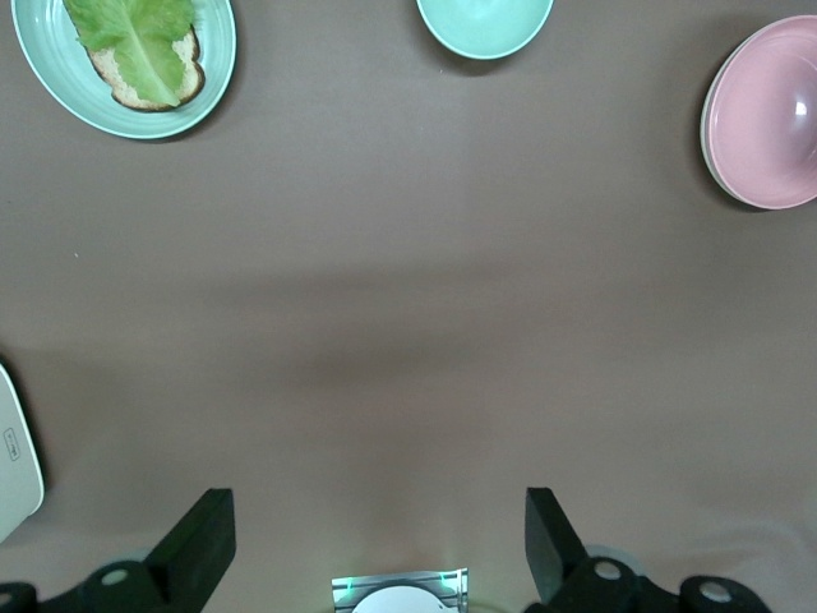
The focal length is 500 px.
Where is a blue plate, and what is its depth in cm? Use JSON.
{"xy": [478, 28], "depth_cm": 50.1}
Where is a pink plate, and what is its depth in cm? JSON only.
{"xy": [758, 121], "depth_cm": 55.2}
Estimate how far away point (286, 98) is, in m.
0.517
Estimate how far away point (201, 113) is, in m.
0.503
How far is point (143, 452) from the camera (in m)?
0.613
